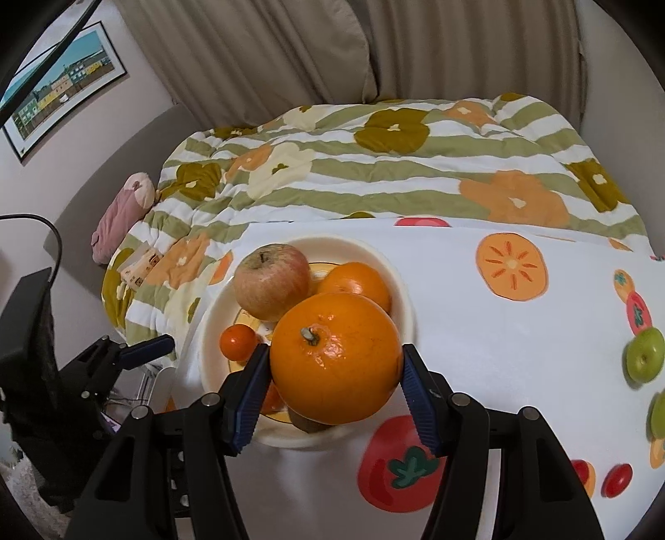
Is the orange near 336,349 too wide for gripper fingers that max out at 1in? Yes or no?
=> yes
To bring the orange near 336,349 to the pink plush, is the motion to the right or to the left in the image?
=> left
To be at the pink plush, must the orange near 336,349 go farther from the camera or closer to it?
=> farther
If the robot picked up the orange near 336,349, which way would it have to carry it in the image to reach the pink plush, down or up?
=> up
